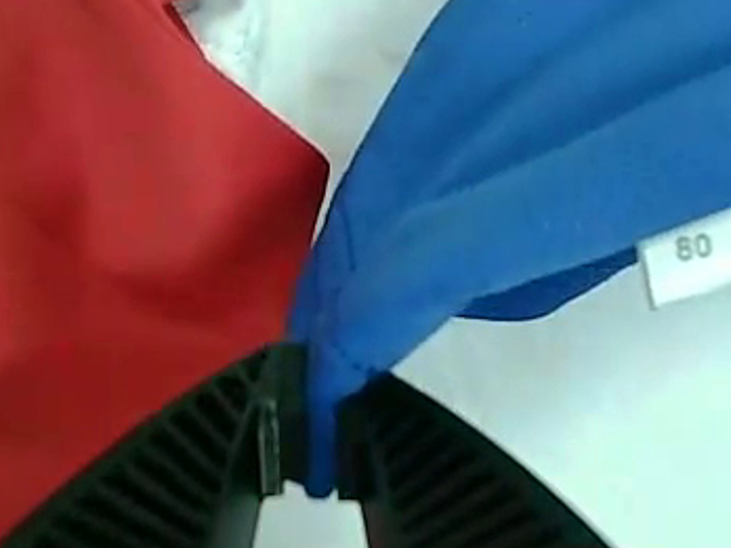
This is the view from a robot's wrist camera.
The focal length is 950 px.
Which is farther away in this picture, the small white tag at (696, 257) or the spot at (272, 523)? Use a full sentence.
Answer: Of the small white tag at (696, 257) and the spot at (272, 523), the more remote from the camera is the spot at (272, 523).
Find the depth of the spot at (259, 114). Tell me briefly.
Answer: The spot at (259, 114) sits 6.3 inches from the camera.
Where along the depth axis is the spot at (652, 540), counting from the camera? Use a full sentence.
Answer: The spot at (652, 540) lies at roughly 7.4 inches from the camera.
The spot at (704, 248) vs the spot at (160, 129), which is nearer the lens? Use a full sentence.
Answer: Between the spot at (704, 248) and the spot at (160, 129), the one more in the foreground is the spot at (704, 248).
